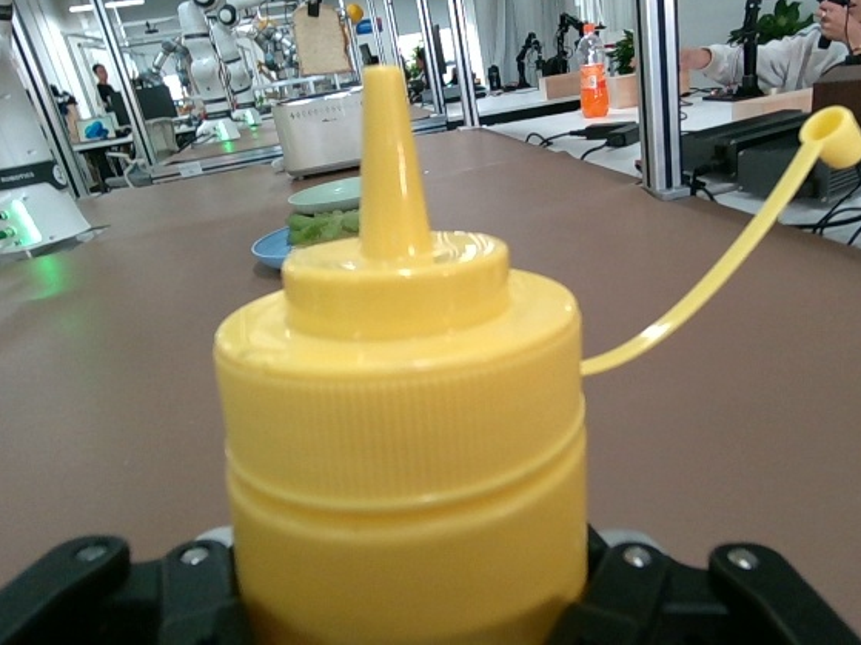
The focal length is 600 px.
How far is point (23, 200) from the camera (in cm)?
103.7
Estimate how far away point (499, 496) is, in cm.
8.8
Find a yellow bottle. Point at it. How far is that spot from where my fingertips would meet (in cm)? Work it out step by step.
Where the fingertips would meet: at (445, 494), depth ≈ 16.4 cm
Yellow bottle: at (404, 399), depth ≈ 8.2 cm
Ahead = object depth - fingertip depth = 8.2 - 16.4 = -8.2 cm
Right of the fingertips ≈ 0.0 cm
Down from the fingertips ≈ -4.3 cm
Total distance = √(ahead² + right² + down²) = √((-8.2)² + 0.0² + (-4.3)²) = 9.3 cm
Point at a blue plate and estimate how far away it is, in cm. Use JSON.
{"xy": [273, 248], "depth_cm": 76.9}
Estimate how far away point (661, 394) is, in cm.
36.1
